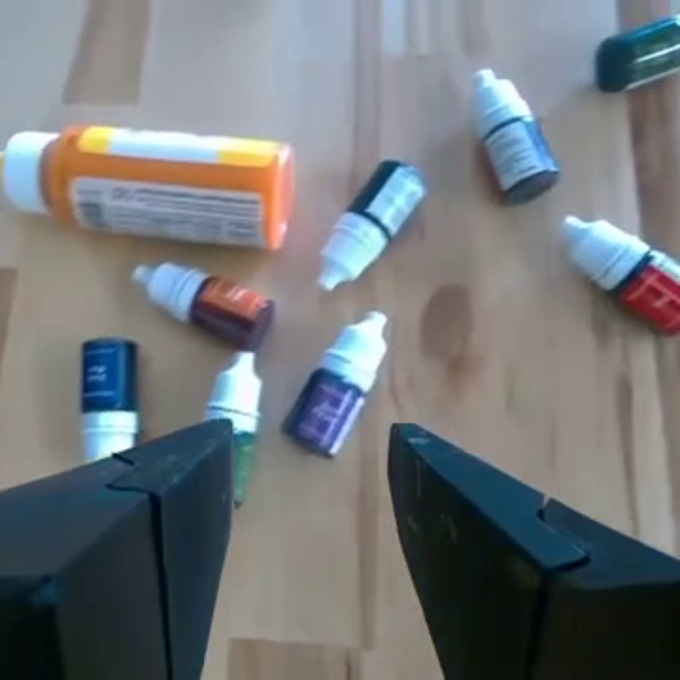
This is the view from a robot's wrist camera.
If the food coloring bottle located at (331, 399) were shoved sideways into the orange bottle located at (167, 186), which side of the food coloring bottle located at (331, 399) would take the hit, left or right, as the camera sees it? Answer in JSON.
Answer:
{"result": "left"}
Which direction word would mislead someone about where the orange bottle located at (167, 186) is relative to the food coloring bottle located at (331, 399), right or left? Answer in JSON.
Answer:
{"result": "right"}
